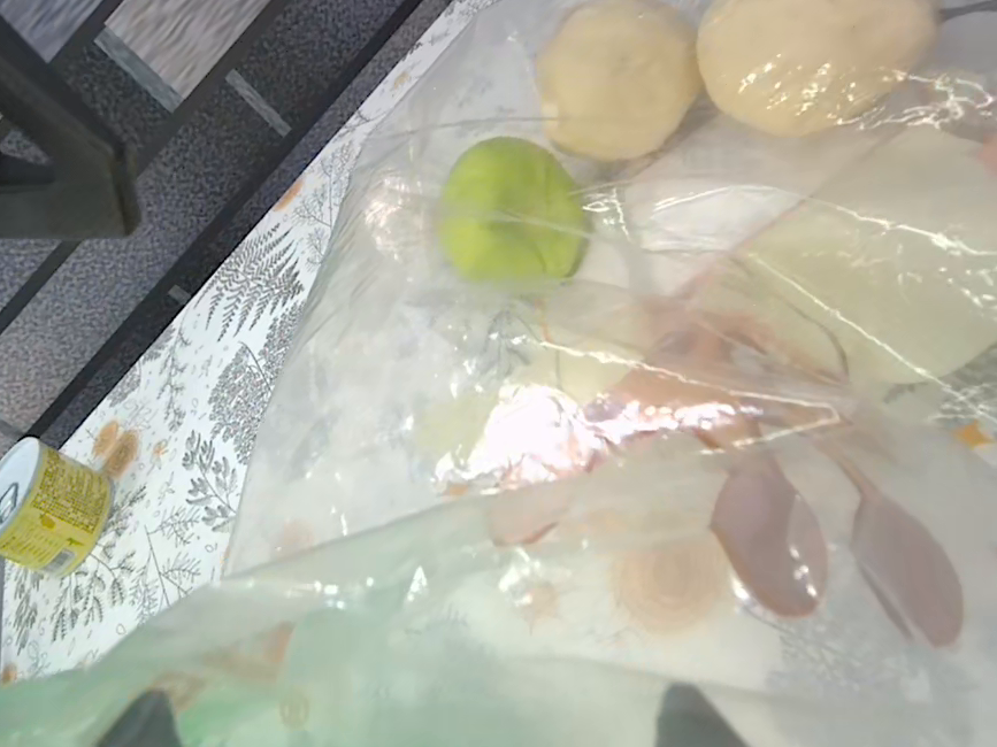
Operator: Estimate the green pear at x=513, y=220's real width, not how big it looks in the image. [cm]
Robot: Approximately 6.9cm.
